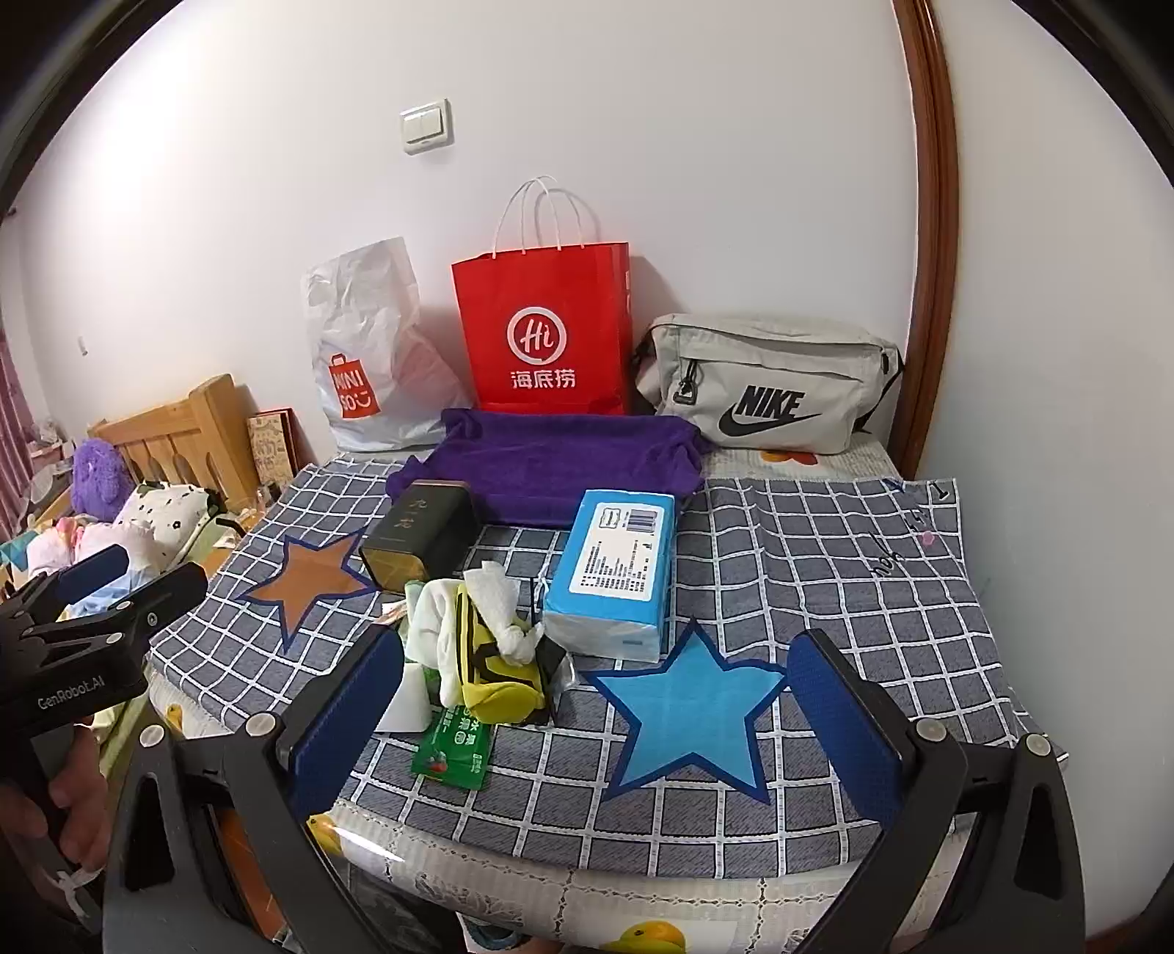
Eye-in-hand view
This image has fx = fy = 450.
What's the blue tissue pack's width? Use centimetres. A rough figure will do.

About 9 centimeters

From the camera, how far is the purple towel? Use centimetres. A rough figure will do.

About 60 centimeters

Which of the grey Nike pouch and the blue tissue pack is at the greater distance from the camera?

The grey Nike pouch

